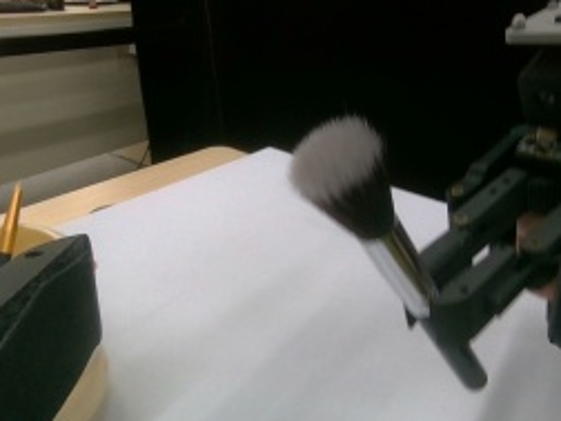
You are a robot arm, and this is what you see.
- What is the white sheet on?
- The white sheet is on a light wooden table.
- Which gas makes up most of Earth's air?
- Nitrogen
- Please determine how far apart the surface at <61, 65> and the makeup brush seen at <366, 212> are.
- 172.4 cm
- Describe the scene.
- A black robotic gripper on the right holds a makeup brush with grey bristles above a white-covered table. At the left edge, a dark gripper part blocks much of a cream-coloured rounded object, with a thin orange-gold stick near it. The background is mostly black, with a pale wall on the left.
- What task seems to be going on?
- A robot handling a makeup brush
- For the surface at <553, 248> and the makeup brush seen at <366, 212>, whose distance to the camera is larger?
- the surface at <553, 248>
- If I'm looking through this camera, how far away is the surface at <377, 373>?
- 31.4 cm
